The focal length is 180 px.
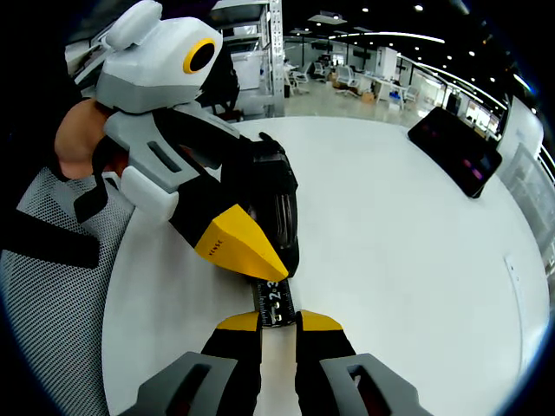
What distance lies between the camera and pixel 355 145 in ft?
0.978

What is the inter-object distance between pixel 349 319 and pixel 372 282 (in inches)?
1.55

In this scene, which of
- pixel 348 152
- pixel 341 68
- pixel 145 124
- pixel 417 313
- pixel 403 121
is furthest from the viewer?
pixel 341 68

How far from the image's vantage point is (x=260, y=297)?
0.380 feet

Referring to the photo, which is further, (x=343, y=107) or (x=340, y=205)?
(x=343, y=107)

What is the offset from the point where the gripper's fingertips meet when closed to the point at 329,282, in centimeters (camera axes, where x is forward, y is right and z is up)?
(2.0, 3.8, 0.8)

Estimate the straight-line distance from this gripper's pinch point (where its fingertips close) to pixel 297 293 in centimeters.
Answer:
1.9

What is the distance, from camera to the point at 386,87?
2.828 m

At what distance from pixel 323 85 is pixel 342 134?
468.0cm

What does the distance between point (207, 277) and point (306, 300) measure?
3.47 inches

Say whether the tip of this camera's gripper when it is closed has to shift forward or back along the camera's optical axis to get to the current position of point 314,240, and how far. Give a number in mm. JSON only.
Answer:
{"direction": "forward", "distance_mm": 49}

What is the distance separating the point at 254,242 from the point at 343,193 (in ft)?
0.529

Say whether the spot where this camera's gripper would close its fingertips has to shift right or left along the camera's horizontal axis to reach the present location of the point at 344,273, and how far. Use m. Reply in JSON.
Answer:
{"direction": "right", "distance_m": 0.053}

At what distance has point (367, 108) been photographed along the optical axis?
2.699m

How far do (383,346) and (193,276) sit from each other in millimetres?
175

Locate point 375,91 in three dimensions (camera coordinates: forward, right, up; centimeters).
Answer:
(303.6, 219.2, 297.7)

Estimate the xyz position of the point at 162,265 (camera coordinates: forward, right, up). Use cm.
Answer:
(15.6, -12.0, -4.6)

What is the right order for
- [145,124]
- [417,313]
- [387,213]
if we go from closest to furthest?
1. [145,124]
2. [417,313]
3. [387,213]

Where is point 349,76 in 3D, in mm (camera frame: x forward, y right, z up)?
(3082, 1633, 3361)

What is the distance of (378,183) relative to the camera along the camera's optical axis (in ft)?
0.743

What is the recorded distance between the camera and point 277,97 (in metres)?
0.775

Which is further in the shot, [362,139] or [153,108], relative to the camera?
[362,139]

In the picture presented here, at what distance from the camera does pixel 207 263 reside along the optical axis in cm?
15.9

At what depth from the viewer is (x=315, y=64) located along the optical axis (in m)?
3.609

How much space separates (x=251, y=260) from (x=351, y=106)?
3.633 metres

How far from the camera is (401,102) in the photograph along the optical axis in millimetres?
2935
